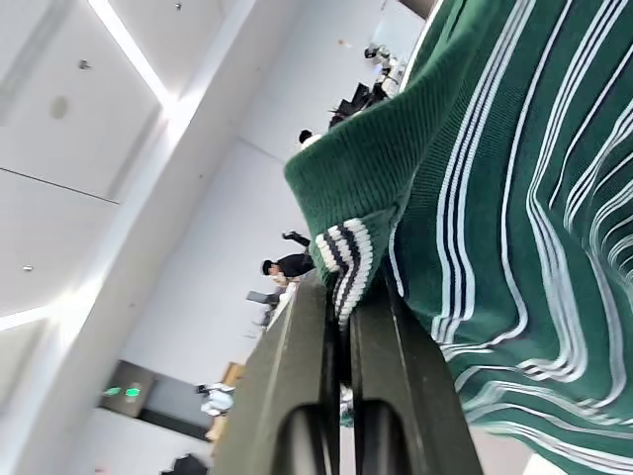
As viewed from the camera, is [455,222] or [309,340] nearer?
[309,340]

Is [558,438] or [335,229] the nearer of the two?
[335,229]

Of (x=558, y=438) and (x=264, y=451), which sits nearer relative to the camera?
(x=264, y=451)

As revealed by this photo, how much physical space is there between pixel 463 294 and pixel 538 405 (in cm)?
6.4

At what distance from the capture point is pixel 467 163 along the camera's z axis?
10.9 centimetres

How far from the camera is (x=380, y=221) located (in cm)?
6.4

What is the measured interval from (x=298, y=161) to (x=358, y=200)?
0.015m

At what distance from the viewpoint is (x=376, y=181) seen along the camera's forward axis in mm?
64

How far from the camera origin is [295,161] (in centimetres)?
6.5

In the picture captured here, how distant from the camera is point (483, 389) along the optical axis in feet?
0.396

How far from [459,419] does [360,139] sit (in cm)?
5.6

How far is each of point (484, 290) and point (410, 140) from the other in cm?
6.6

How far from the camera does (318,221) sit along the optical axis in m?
0.067

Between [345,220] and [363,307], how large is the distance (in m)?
0.019

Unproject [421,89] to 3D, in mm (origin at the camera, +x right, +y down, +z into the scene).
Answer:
(20, -34, 63)

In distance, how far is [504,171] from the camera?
110 millimetres

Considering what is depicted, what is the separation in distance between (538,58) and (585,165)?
0.045 metres

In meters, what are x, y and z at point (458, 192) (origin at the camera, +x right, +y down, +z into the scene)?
(0.048, -0.022, 0.107)

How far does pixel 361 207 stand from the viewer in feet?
0.214

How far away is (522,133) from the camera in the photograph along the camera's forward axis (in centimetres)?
11.2

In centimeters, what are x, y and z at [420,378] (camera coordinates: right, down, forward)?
(1.8, 2.3, 5.6)
